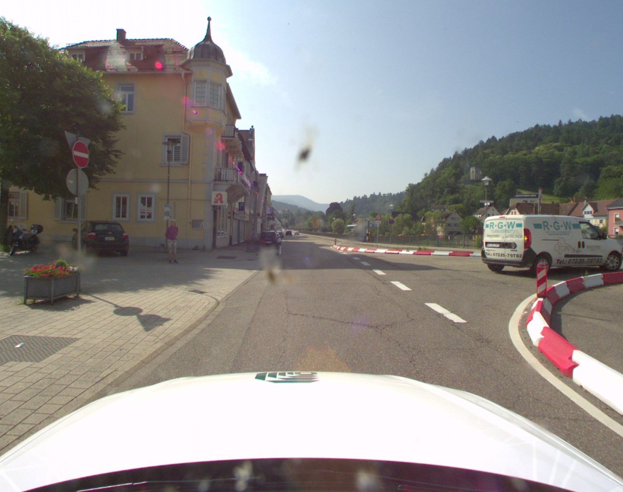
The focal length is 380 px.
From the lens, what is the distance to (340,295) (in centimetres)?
853

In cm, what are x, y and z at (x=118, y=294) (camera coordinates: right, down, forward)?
(-426, 105, 805)

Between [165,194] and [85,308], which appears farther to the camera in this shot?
[165,194]

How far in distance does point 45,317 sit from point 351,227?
57.7m

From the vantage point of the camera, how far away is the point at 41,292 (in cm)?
669

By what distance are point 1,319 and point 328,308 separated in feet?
17.4

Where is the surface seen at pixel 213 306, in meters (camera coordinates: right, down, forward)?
(-1.95, 1.17, 7.40)

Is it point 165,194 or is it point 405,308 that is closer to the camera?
point 405,308

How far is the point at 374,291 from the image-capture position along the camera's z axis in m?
8.97

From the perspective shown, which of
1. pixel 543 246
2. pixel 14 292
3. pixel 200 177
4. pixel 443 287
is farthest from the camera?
pixel 200 177

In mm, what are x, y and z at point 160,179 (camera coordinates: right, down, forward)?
(-9139, -3941, 21882)

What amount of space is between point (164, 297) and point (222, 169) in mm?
15556

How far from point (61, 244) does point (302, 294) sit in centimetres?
1889

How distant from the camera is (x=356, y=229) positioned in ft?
204

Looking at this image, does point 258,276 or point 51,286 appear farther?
point 258,276

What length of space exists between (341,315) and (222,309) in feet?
7.34

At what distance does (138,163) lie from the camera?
860 inches

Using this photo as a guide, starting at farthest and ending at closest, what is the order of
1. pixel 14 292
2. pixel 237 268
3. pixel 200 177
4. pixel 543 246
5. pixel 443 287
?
1. pixel 200 177
2. pixel 237 268
3. pixel 543 246
4. pixel 443 287
5. pixel 14 292

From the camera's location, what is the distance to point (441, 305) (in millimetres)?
7540

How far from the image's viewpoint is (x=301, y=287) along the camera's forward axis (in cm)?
965

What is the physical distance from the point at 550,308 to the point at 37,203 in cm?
2611

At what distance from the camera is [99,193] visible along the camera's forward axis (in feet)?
71.1

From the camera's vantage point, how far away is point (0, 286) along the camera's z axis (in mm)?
8416
